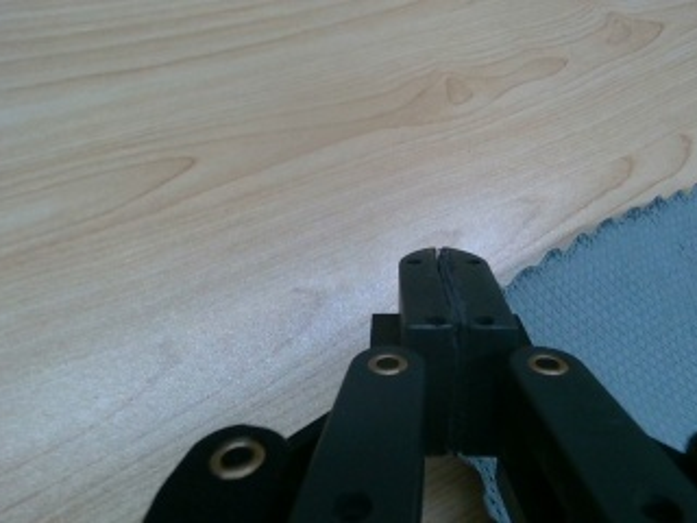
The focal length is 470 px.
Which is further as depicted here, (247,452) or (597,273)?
(597,273)

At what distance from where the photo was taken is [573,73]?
200mm

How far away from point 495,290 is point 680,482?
1.89 inches

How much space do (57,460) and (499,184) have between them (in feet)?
0.51

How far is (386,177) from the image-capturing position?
166mm

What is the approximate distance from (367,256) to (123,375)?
0.08 meters

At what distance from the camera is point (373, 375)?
0.07 meters

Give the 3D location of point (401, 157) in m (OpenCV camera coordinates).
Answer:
(0.020, -0.038, 0.171)

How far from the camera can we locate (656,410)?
114 millimetres

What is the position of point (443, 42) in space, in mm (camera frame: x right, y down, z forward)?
(42, -96, 203)

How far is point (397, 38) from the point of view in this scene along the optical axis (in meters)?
0.20

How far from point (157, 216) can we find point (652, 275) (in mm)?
162

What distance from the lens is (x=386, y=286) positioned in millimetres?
146

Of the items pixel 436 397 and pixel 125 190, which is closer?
pixel 436 397

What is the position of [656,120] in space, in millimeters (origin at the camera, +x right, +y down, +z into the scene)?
(131, -60, 188)

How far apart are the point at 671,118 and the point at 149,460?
0.749ft

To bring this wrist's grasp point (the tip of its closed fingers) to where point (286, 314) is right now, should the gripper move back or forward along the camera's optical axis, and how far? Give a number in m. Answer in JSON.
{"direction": "forward", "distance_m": 0.028}

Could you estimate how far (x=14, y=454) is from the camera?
120mm

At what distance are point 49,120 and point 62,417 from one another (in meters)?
0.10

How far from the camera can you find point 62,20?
0.19 m

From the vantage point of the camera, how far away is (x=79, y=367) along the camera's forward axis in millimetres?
131

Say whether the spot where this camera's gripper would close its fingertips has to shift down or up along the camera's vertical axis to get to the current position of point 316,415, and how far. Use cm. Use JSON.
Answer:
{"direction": "down", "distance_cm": 3.3}

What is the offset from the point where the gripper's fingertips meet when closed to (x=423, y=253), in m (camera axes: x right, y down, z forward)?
(-0.001, -0.010, 0.009)

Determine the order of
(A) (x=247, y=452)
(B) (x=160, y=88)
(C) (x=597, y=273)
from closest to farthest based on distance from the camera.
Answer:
(A) (x=247, y=452), (C) (x=597, y=273), (B) (x=160, y=88)

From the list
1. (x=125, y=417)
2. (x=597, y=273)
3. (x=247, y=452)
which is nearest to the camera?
(x=247, y=452)

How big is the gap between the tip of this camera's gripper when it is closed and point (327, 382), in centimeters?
4.1

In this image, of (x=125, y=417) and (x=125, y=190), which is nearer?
(x=125, y=417)
